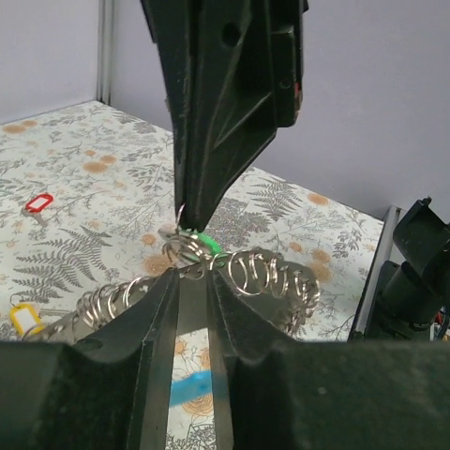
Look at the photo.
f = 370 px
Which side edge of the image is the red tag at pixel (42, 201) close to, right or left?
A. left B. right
A. left
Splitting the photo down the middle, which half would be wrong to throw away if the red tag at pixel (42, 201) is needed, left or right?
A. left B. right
A. left
